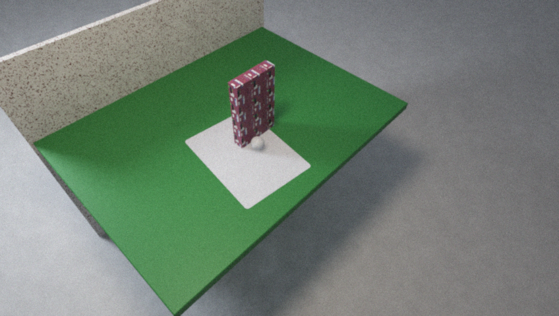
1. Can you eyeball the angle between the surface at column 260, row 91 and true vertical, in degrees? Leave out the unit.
0
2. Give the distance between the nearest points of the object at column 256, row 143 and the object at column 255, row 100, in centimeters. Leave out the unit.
1.0
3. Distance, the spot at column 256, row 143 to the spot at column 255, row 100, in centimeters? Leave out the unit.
13.4
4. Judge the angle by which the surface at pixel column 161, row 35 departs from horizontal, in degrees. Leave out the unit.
90
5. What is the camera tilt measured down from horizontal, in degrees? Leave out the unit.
49
